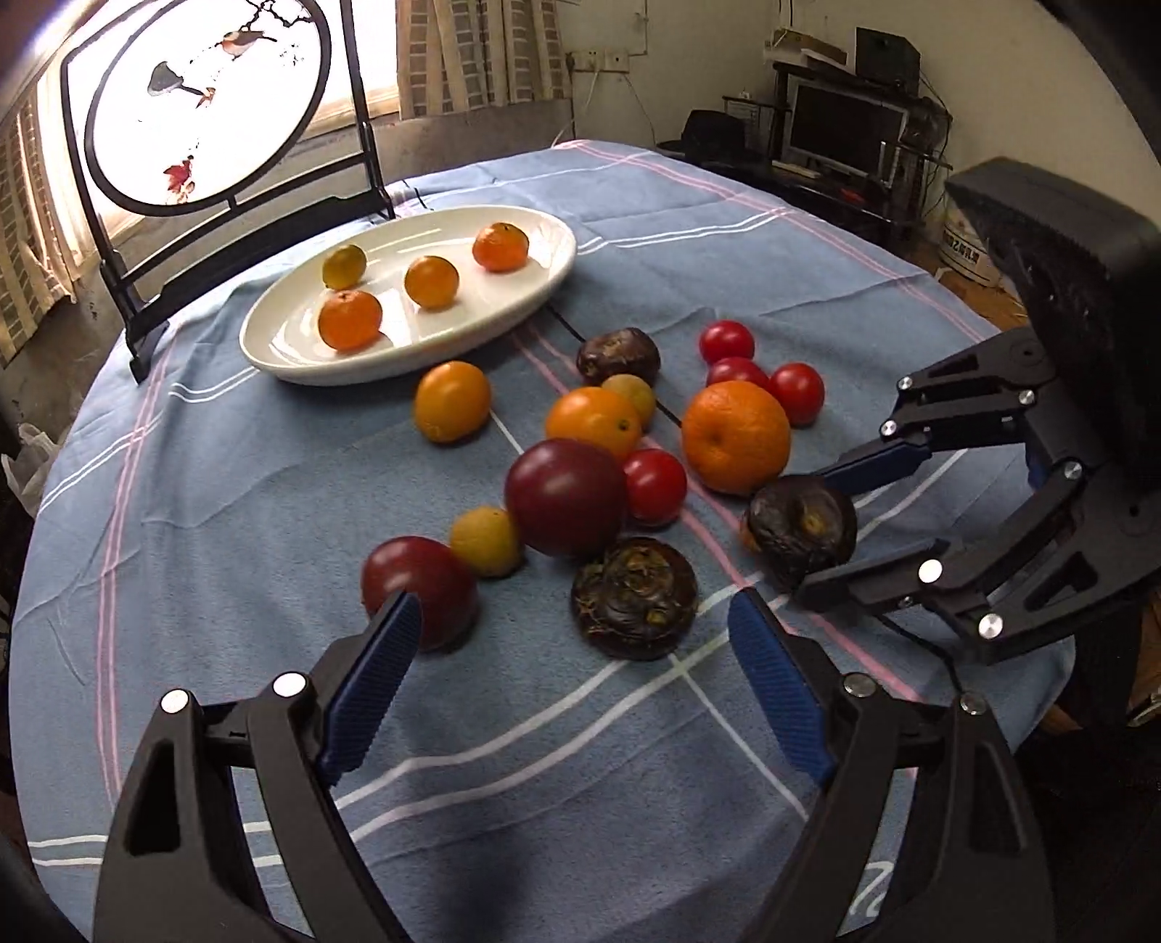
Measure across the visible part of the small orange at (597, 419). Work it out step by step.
Actual size ≈ 3.7 cm
Edge pixels: (553, 405), (642, 434)
Size in pixels = √((642 − 553)² + (434 − 405)²) = 94 px
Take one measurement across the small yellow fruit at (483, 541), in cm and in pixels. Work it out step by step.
Actual size ≈ 2.5 cm
Edge pixels: (470, 511), (499, 576)
Size in pixels = √((499 − 470)² + (576 − 511)²) = 71 px
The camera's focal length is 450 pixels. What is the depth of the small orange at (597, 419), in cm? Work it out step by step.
Depth = focal length × actual size ÷ size in pixels = 450 × 3.7 ÷ 94 = 17.7 cm
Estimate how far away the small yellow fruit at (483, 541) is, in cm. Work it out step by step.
Depth = focal length × actual size ÷ size in pixels = 450 × 2.5 ÷ 71 = 15.8 cm
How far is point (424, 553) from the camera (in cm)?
13.1
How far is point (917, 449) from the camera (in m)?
0.130
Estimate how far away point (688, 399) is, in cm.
21.9
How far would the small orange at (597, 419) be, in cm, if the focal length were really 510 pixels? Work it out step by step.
Depth = focal length × actual size ÷ size in pixels = 510 × 3.7 ÷ 94 = 20.1 cm
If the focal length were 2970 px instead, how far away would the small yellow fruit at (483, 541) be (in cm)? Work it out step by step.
Depth = focal length × actual size ÷ size in pixels = 2970 × 2.5 ÷ 71 = 104.6 cm
